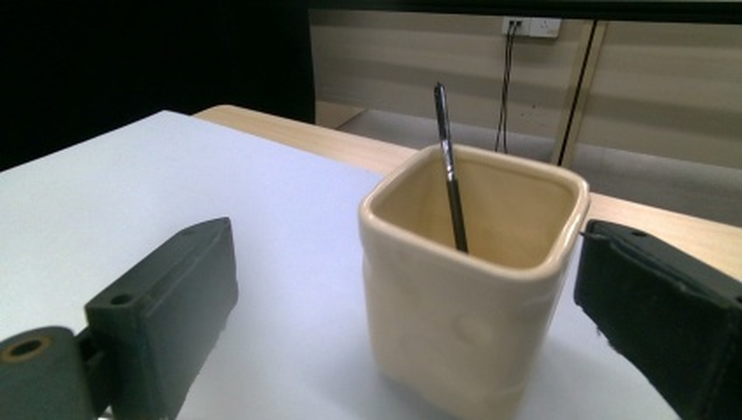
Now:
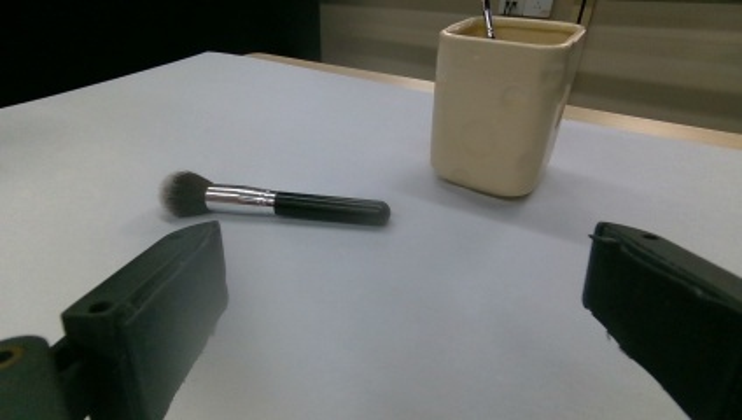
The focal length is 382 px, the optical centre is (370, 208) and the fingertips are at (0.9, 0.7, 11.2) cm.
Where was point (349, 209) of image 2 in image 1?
out of view
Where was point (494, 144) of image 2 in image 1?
[450, 373]
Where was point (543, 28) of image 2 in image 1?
[528, 174]
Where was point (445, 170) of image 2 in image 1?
[390, 372]
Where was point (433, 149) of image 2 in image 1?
[372, 342]
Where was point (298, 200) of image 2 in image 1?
out of view
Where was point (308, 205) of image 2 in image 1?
out of view
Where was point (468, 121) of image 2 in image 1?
[410, 335]
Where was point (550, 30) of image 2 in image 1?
[538, 177]
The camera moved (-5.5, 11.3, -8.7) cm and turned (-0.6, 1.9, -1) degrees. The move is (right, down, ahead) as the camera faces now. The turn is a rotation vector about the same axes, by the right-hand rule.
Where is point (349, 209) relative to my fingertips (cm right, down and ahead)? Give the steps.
Same point in image 1: out of view, so can't triangulate
Depth ≈ 25.5 cm
Right of the camera = (x − centre x) × depth / focal length = (349 − 370) × 25.5 / 382 = -1.4 cm
Down from the camera = (y − centre y) × depth / focal length = (209 − 208) × 25.5 / 382 = 0.1 cm
From the fingertips = (right, down, depth) − fingertips = (-1.4, 0.1, 25.5) − (0.9, 0.7, 11.2) = (-2.3, -0.6, 14.3) cm
Would closing now pinch that exact spot? no
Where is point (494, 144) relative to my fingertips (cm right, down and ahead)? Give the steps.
Same point in image 1: (450, 373)
Lens distortion: small
With the camera's turn undone = (450, 373) rotated by (0.6, -1.9, 1) degrees = (434, 369)
Disparity in y = 369 − 144 = 225 px
Pixels from centre = 369 − 208 = 161 px
Depth = (focal length × move down − pixels from centre × move ahead) / disparity = (382 × 11.3 − 161 × (-8.7)) / 225 = (4316.6 − (-1400.7)) / 225 = 5717.3 / 225 = 25.4 cm
Right of the camera = (x − centre x) × depth / focal length = (494 − 370) × 25.4 / 382 = 8.2 cm
Down from the camera = (y − centre y) × depth / focal length = (144 − 208) × 25.4 / 382 = -4.3 cm
From the fingertips = (right, down, depth) − fingertips = (8.2, -4.3, 25.4) − (0.9, 0.7, 11.2) = (7.3, -5.0, 14.2) cm
Would closing now pinch that exact spot? no
